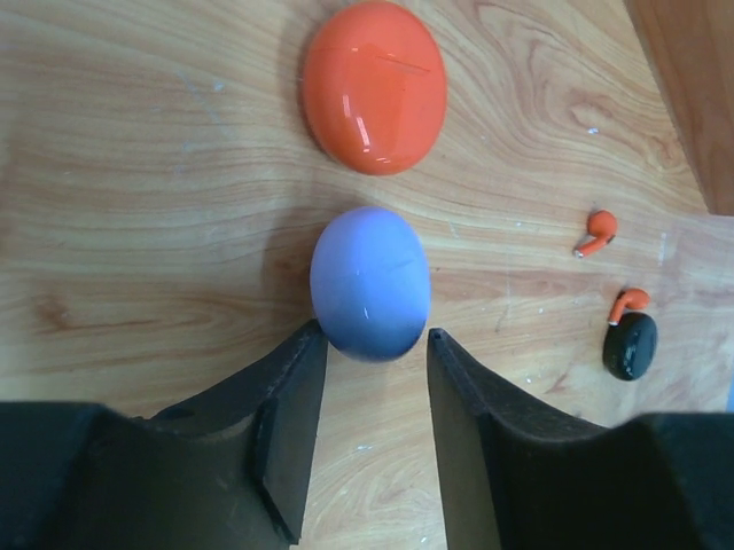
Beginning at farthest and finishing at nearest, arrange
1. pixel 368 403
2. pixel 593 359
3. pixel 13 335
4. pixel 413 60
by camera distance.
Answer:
pixel 593 359
pixel 368 403
pixel 413 60
pixel 13 335

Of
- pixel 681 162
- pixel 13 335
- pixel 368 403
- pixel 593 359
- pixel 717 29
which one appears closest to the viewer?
pixel 13 335

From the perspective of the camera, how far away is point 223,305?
5.10 inches

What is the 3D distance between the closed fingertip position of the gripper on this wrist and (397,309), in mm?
29

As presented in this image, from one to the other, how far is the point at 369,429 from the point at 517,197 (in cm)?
12.5

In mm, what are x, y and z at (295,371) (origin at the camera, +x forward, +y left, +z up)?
(101, 18, -21)

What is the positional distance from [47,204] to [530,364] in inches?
8.95

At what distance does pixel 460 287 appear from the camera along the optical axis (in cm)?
19.6

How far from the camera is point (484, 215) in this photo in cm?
19.8

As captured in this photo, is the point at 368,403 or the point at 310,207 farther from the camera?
the point at 368,403

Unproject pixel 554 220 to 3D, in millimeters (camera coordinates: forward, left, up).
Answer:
(236, -95, 31)

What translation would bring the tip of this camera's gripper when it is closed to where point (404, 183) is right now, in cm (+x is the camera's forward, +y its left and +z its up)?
(1.6, -1.2, 5.4)

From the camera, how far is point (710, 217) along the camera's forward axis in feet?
1.353

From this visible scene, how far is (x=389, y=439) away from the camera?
0.609 feet

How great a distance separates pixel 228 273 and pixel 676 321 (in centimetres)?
41.9

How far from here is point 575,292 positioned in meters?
0.266

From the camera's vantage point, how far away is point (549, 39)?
0.205m

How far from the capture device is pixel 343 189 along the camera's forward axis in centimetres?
14.9

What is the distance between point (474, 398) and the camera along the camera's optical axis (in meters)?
0.086

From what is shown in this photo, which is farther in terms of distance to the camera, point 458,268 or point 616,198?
point 616,198

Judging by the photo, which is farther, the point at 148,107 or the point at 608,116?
the point at 608,116

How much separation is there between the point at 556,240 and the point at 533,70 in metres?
0.088

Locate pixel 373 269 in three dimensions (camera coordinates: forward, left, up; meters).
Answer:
(0.121, 0.000, 0.002)

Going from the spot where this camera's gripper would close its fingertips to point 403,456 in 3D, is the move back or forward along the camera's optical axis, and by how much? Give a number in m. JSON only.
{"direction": "forward", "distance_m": 0.044}

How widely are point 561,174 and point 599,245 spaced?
0.166ft

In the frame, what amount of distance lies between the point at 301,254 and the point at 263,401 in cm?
6.7

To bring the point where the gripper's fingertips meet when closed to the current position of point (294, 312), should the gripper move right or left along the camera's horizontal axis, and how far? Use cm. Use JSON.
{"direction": "left", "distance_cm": 2.5}
